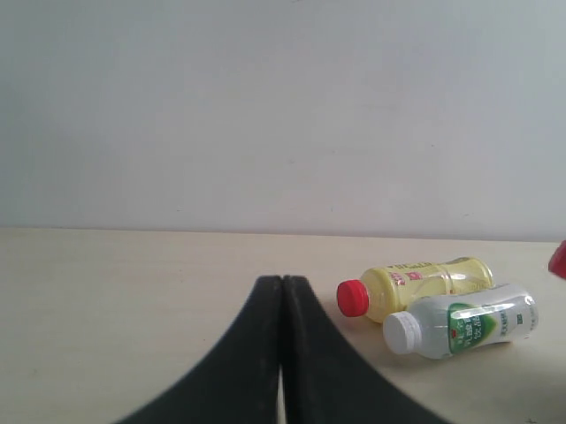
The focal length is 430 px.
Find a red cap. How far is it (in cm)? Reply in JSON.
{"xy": [352, 298], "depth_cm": 49.1}
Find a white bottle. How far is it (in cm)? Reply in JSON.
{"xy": [439, 327], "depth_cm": 43.6}
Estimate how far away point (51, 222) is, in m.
0.67
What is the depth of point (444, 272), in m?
0.53
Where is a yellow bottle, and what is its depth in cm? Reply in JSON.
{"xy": [384, 291], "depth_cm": 48.9}
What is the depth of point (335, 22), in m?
0.63
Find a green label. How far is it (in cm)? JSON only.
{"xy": [470, 322], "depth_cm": 44.7}
